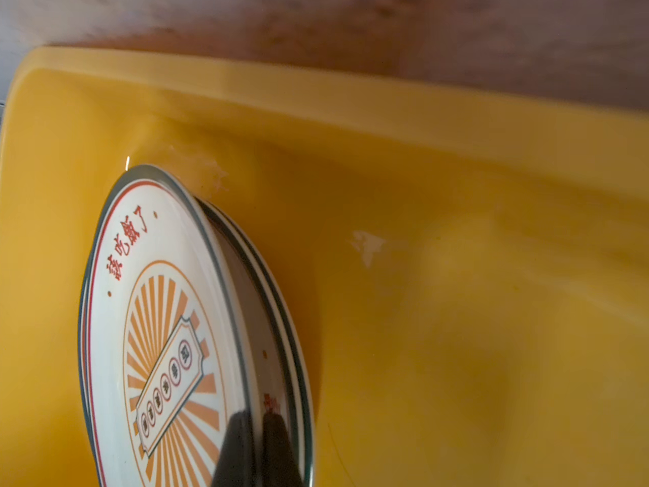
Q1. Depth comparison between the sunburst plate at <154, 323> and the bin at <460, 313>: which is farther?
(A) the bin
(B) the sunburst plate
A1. (B) the sunburst plate

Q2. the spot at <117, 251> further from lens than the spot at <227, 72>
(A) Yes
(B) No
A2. (A) Yes

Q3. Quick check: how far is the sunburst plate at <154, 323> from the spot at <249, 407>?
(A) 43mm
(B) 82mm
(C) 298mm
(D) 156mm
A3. (B) 82mm

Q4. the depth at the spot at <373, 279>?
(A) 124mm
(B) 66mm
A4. (A) 124mm

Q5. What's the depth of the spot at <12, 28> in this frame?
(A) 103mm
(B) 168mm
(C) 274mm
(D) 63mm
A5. (A) 103mm

